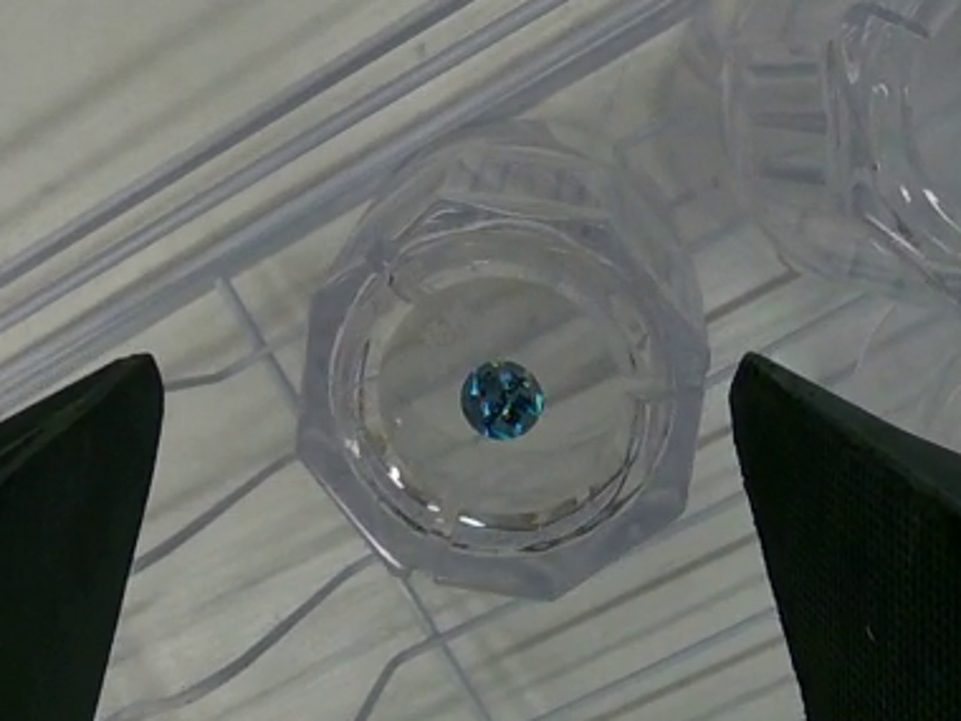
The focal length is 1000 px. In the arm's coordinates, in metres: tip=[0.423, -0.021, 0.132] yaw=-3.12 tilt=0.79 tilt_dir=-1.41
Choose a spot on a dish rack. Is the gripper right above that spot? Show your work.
Dish rack: at (294, 684)
Going straight down, the gripper lands at: (444, 348)
Error right in the picture ~ -0.062 m
Error up in the picture ~ -0.126 m
Picture right, in the arm's axes = (cos(yaw), sin(yaw)) = (cos(-3.12), sin(-3.12)) = (-1.000, -0.022)
Picture up, in the arm's axes = (-sin(yaw), cos(yaw)) = (0.022, -1.000)
Move = error right * picture right + error up * picture up = -0.062 * (-1.000, -0.022) + (-0.126) * (0.022, -1.000) = (0.059, 0.127) m
Goal = tip + move = (0.423, -0.021) + (0.059, 0.127) = (0.482, 0.106) m
Distance to move = sqrt(0.059**2 + 0.127**2) = 0.140 m
Lined up (within 0.02 m)? 0.140 >= 0.02, so no
